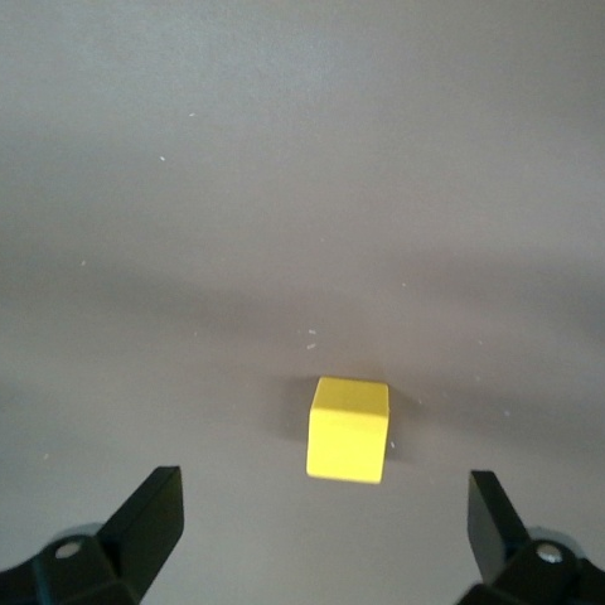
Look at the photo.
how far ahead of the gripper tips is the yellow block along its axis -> 0.141 meters.
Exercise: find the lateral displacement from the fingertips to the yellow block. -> I'd say 0.004 meters right.
